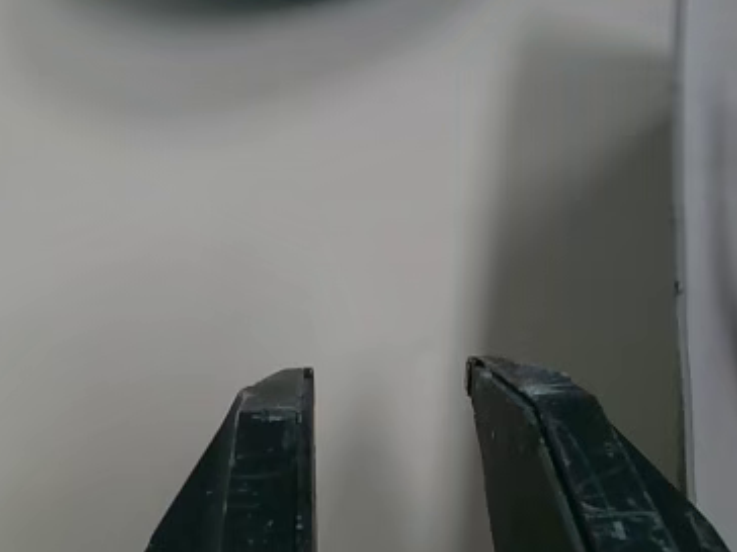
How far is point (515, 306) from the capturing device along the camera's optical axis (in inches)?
6.02

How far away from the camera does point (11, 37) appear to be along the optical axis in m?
0.230

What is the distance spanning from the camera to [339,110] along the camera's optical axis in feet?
0.609

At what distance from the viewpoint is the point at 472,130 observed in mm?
174

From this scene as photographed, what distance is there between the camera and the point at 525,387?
87 millimetres

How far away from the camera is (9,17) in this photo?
234mm

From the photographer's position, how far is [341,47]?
194 mm

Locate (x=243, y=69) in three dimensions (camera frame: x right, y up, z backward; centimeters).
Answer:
(-3.1, 5.1, -19.8)

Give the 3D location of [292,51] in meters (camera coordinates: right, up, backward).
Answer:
(-0.019, 0.055, -0.197)

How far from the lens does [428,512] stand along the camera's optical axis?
0.136 meters

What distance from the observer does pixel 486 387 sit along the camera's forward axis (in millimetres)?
95

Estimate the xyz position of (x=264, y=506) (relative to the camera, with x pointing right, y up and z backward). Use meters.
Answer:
(-0.009, -0.020, -0.069)
